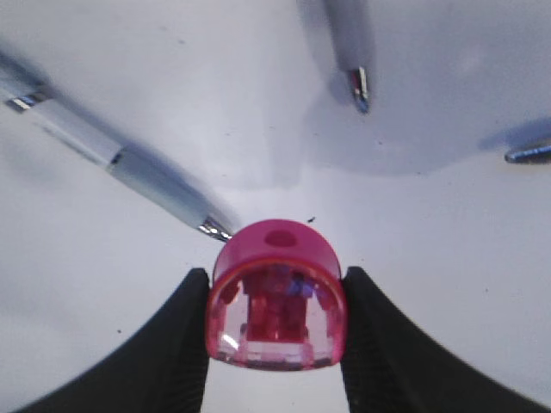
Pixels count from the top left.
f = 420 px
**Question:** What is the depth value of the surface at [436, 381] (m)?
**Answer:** 0.067 meters

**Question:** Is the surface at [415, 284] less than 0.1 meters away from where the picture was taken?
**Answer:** No

